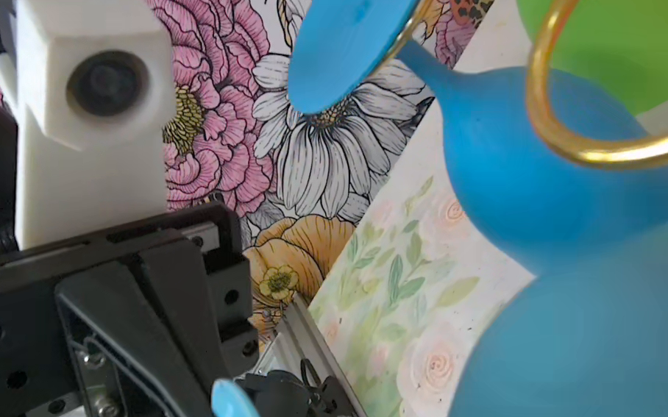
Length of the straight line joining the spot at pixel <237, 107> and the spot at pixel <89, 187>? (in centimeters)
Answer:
55.3 cm
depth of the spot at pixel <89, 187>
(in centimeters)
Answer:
16.8 cm
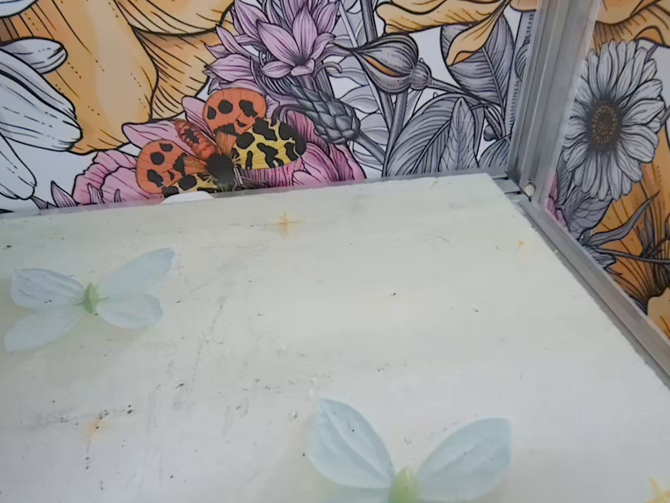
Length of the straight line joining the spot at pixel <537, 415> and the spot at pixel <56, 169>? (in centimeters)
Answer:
43.3 cm
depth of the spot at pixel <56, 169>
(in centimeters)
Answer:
44.0 cm
